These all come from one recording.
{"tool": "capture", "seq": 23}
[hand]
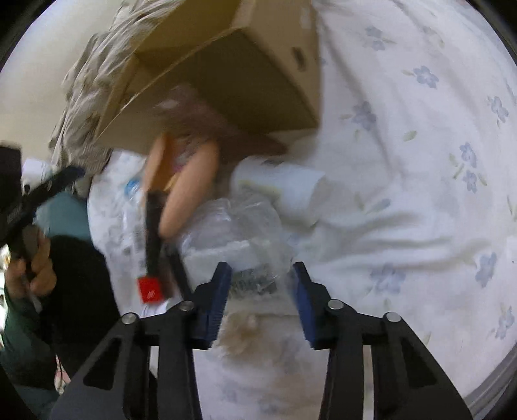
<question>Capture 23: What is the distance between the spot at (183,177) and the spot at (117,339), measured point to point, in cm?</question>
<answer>12.9 cm</answer>
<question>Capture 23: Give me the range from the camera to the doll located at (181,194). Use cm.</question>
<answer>15.2 cm</answer>
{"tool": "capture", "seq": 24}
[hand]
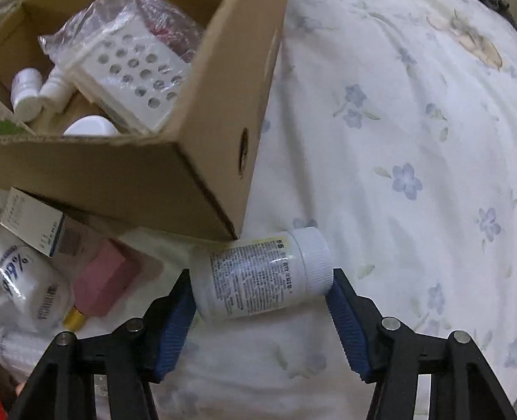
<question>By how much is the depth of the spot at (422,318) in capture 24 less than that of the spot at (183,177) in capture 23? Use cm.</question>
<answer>4.4 cm</answer>
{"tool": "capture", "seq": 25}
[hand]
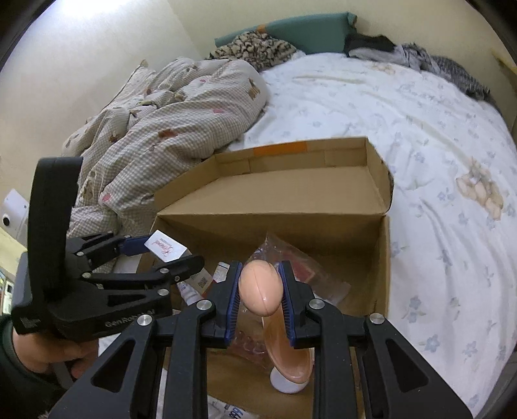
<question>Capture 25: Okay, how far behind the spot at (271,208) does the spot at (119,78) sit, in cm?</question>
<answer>68.5 cm</answer>
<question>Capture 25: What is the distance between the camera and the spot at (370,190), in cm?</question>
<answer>18.8 cm</answer>
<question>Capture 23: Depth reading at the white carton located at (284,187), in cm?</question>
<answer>13.2 cm</answer>
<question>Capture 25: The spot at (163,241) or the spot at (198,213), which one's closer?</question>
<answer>the spot at (163,241)</answer>
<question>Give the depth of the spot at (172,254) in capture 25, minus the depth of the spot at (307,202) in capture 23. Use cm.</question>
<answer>3.4 cm</answer>
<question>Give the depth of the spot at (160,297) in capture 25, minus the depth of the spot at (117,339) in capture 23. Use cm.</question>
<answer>5.2 cm</answer>
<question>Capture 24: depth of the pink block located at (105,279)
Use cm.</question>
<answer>11.8 cm</answer>
